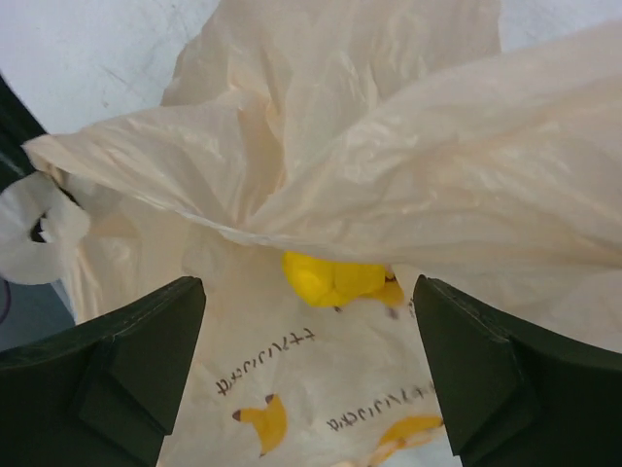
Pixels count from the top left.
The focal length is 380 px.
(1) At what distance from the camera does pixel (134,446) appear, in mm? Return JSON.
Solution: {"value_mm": 92}
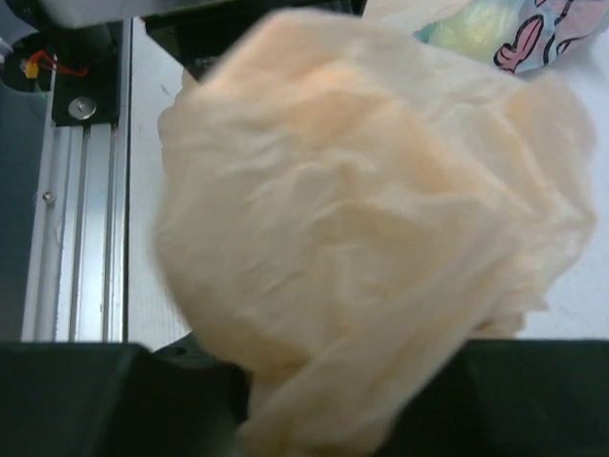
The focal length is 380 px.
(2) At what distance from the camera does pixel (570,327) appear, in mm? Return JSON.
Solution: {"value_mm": 365}
